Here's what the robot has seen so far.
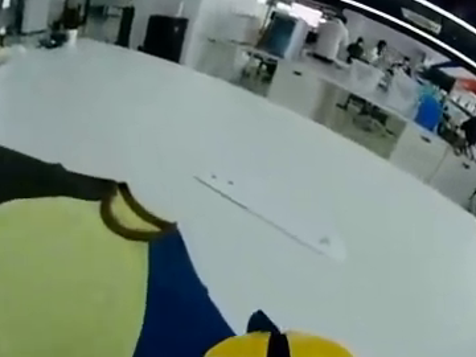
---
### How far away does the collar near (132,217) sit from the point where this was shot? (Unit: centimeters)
39cm.

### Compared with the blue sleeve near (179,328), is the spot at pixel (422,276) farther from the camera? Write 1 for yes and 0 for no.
1

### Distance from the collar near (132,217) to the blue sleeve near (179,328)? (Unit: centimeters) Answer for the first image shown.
18cm.

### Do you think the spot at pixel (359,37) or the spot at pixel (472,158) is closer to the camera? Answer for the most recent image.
The spot at pixel (472,158).

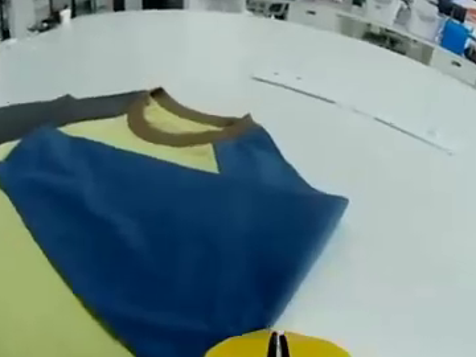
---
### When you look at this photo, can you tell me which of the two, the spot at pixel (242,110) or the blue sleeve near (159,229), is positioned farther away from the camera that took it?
The spot at pixel (242,110).

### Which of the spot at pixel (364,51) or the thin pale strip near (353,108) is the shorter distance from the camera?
The thin pale strip near (353,108).

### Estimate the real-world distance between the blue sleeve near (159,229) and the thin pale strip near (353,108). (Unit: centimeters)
28cm.

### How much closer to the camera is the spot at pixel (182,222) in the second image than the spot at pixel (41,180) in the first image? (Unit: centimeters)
23cm.

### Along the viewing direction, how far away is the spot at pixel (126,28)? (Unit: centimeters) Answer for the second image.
73cm.

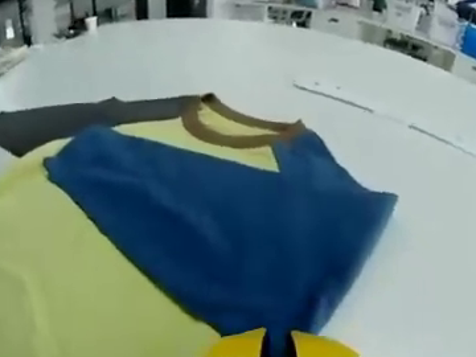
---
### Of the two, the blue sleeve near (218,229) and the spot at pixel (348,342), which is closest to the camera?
The spot at pixel (348,342).

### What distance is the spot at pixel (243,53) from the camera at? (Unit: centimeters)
54cm.

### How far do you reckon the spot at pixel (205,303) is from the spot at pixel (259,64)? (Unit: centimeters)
44cm.

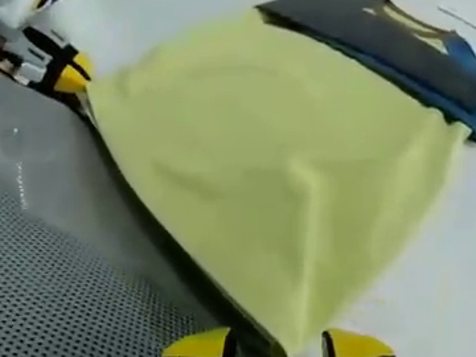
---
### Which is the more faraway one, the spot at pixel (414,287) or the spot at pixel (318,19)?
The spot at pixel (318,19).

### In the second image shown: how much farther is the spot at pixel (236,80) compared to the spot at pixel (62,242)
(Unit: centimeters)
21cm.

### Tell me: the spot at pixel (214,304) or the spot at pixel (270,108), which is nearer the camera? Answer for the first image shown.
The spot at pixel (214,304).

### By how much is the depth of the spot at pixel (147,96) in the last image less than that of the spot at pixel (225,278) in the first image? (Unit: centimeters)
7cm.

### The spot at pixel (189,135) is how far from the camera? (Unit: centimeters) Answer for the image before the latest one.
28cm.

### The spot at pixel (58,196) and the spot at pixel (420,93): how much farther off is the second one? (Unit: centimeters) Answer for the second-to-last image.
22cm.

